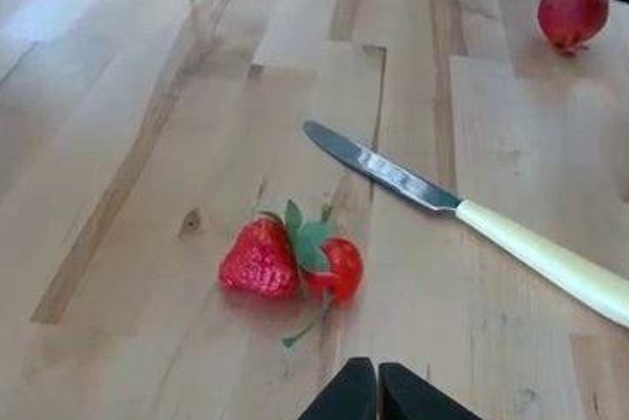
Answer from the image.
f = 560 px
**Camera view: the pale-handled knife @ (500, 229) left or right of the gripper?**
Right.

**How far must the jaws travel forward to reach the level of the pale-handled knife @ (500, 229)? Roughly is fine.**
16 centimeters.

